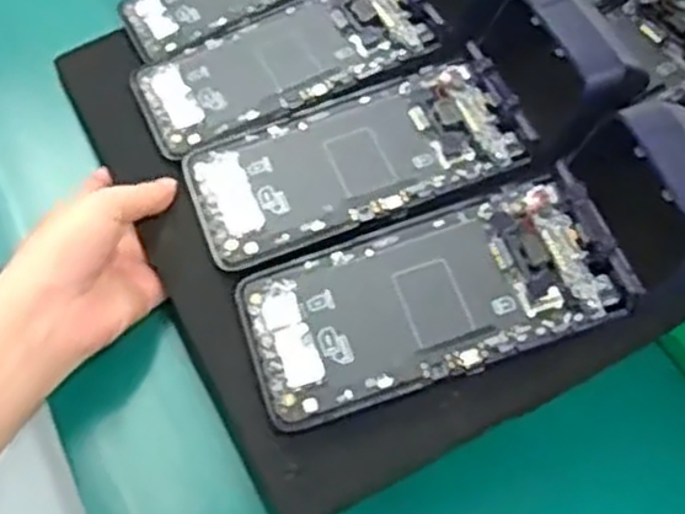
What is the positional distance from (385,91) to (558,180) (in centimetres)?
10.8

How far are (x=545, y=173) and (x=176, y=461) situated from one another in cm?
22.6

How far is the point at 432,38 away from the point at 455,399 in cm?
20.5

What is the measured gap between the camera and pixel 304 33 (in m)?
0.528

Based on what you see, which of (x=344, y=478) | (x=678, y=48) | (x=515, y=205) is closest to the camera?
(x=344, y=478)

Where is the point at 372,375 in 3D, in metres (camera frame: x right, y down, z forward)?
(0.013, 0.051, 0.405)

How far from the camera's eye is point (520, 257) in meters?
0.424

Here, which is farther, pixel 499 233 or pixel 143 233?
pixel 143 233

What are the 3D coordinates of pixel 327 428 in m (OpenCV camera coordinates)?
(-0.006, 0.072, 0.401)

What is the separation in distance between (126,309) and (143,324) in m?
0.026

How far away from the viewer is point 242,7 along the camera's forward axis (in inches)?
21.84

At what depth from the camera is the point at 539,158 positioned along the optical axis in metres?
0.455

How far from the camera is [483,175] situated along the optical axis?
0.454 meters

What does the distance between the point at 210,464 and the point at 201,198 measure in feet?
0.429

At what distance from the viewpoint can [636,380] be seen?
460 mm

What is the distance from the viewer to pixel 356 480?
1.305 ft

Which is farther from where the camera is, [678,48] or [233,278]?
[678,48]

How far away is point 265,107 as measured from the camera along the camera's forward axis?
1.640 feet

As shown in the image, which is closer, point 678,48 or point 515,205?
point 515,205

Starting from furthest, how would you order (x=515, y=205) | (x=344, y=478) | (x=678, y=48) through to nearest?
(x=678, y=48)
(x=515, y=205)
(x=344, y=478)

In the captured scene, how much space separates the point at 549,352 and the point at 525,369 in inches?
0.50

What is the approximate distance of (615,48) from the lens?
0.441 m

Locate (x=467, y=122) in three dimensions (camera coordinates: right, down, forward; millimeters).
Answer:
(63, -67, 468)
